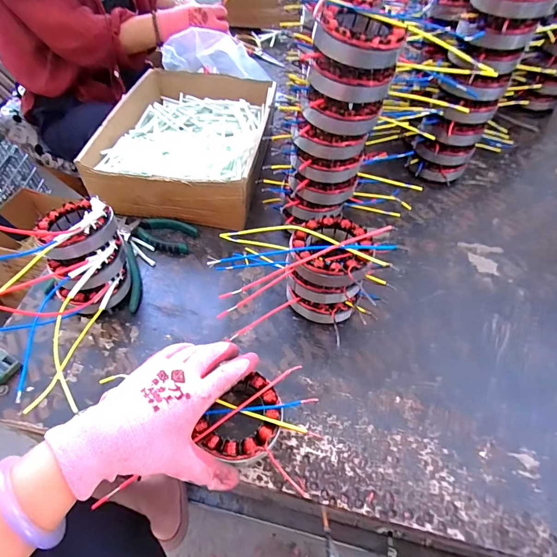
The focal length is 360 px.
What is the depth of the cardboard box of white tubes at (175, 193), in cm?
61.5
